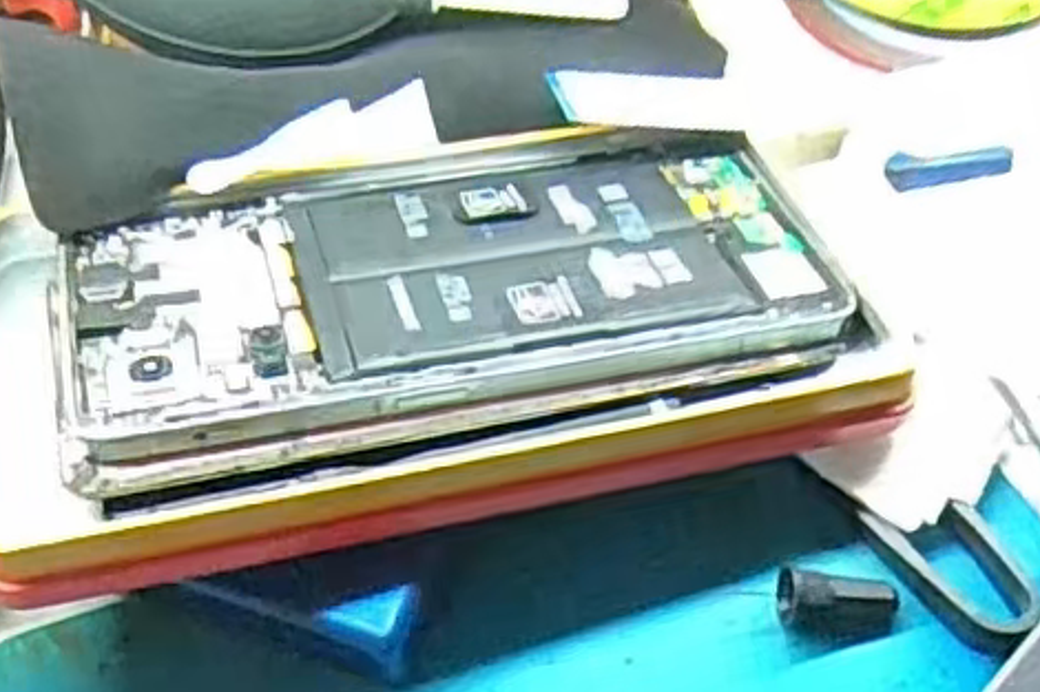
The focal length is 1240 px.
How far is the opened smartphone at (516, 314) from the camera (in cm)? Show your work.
Opposite edges: (54, 368), (822, 239)
True span across the line of sight ≈ 16.1 cm
Apparent span = √((822 − 54)² + (368 − 239)²) = 779 px
Distance from the camera = focal length × true span / apparent span = 1240 × 16.1 / 779 = 25.6 cm
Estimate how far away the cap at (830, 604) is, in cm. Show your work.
Opposite edges: (774, 594), (896, 614)
True span across the line of sight ≈ 2.3 cm
Apparent span = √((896 − 774)² + (614 − 594)²) = 124 px
Distance from the camera = focal length × true span / apparent span = 1240 × 2.3 / 124 = 23.0 cm
